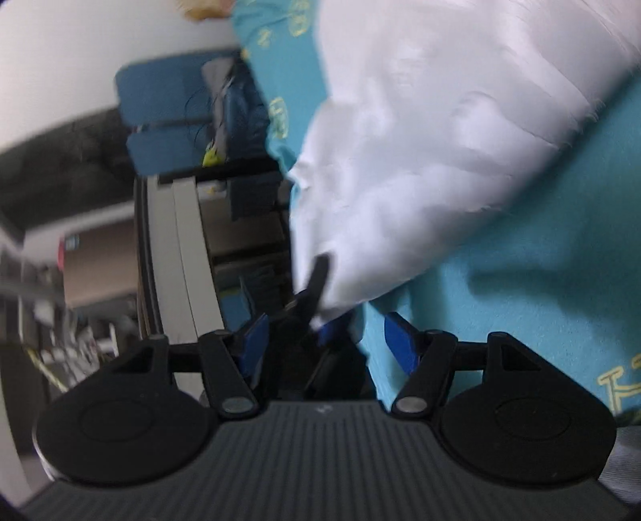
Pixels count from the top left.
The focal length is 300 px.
How far from the camera would you say the surface at (280, 20) is?
A. 700mm
B. 1281mm
C. 209mm
D. 383mm
D.
How far from the camera would you say the surface at (254, 254) is?
A. 3408mm
B. 1632mm
C. 374mm
D. 782mm
B.
How far from the camera would you say the surface at (376, 30) is?
A. 275mm
B. 150mm
B.
How far from the camera would you say the surface at (121, 211) is?
A. 1137mm
B. 3017mm
C. 4914mm
D. 1852mm
D.
How far from the camera would you say the surface at (175, 101) is?
A. 552mm
B. 1179mm
C. 259mm
D. 2518mm
B.
